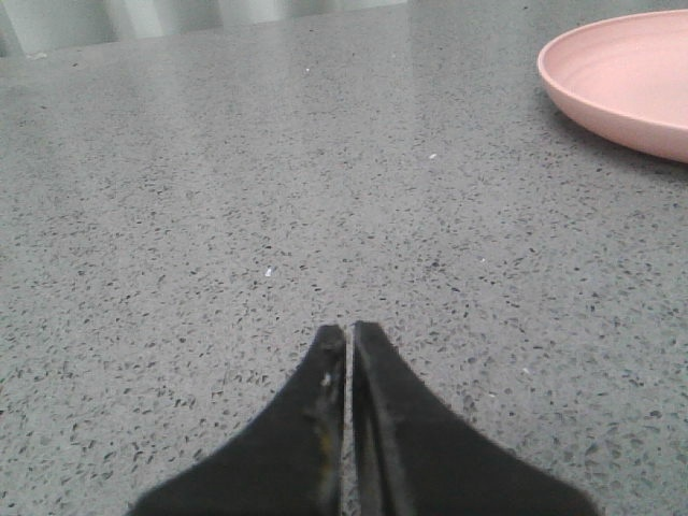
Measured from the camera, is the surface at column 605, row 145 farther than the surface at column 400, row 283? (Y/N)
Y
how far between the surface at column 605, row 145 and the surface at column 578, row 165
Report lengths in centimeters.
It's about 2.6 cm.
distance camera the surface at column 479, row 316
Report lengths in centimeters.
I'd estimate 18.7 cm.
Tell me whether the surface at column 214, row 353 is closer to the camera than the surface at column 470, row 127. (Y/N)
Y
